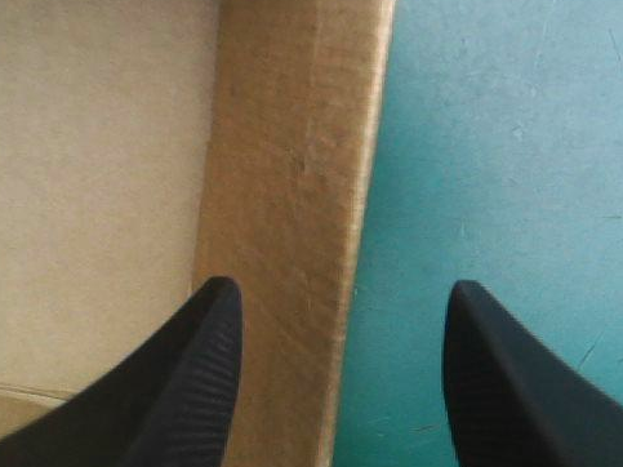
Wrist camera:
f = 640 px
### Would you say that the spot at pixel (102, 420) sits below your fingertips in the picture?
yes

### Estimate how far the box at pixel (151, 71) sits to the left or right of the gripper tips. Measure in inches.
2.8 inches to the left

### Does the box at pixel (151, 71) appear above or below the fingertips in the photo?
above

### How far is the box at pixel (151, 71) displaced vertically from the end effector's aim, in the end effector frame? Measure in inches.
0.7 inches up

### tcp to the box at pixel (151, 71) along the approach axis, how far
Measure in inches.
5.3 inches

